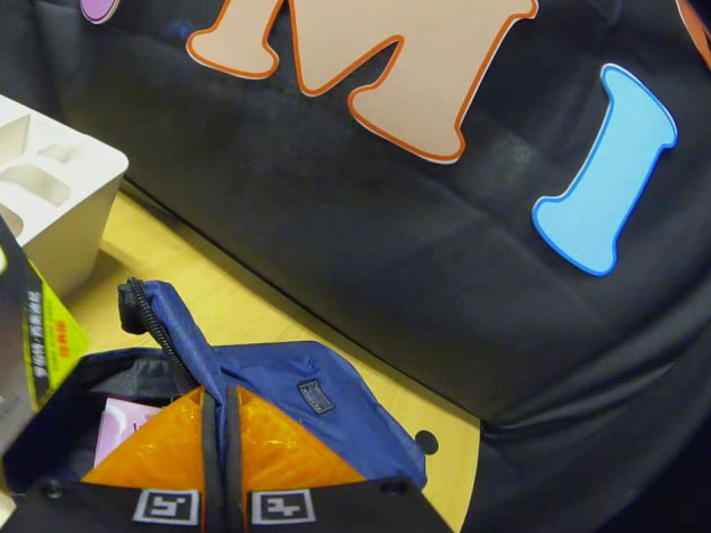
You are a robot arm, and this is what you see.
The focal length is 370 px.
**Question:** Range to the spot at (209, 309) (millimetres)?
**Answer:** Roughly 508 mm.

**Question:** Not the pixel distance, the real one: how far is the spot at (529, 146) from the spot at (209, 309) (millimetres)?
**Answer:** About 507 mm, straight-line.

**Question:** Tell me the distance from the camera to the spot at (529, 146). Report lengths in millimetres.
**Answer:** Around 381 mm.

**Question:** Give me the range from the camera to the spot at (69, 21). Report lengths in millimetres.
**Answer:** Roughly 317 mm from the viewpoint.

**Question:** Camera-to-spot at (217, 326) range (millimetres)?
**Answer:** Approximately 491 mm.

